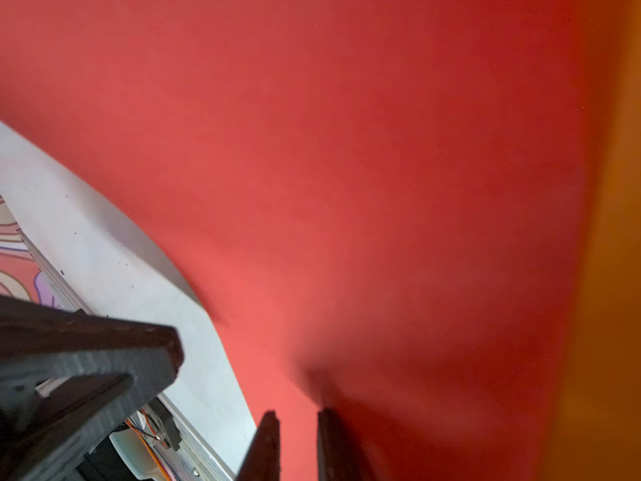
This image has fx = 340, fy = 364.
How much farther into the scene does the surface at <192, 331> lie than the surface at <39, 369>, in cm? 6cm
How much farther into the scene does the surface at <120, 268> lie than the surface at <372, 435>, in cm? 9cm
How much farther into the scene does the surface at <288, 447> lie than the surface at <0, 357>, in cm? 5cm
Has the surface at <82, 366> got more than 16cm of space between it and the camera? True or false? false
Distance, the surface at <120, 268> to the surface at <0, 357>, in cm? 10cm
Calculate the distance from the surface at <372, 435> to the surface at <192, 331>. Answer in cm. 10cm
